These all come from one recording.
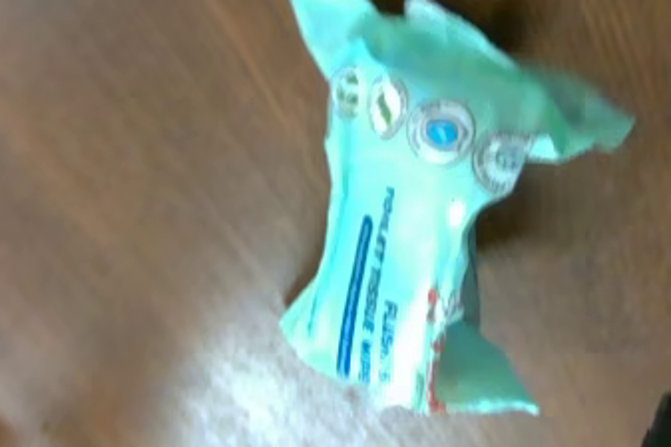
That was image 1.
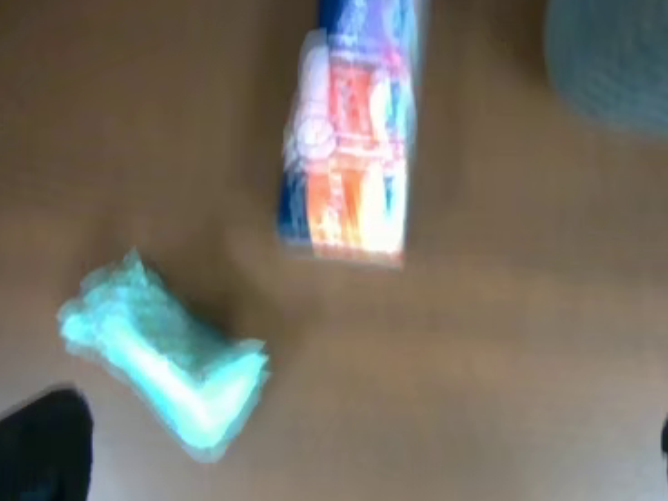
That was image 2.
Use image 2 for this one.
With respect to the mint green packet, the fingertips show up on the right side of the frame.
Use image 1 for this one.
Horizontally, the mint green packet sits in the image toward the right.
